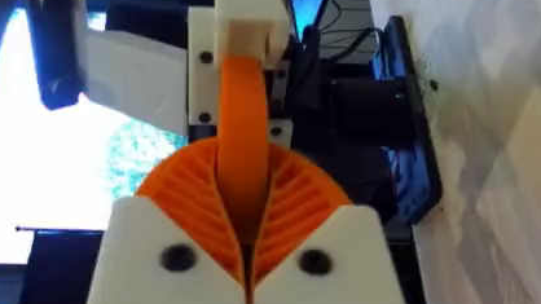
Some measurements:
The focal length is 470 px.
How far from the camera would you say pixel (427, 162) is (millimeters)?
395
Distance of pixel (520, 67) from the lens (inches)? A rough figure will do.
11
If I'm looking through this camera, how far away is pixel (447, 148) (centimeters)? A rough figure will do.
38
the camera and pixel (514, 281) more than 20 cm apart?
Yes
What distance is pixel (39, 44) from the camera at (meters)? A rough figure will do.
0.31
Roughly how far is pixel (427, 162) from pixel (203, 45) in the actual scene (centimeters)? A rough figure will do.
22
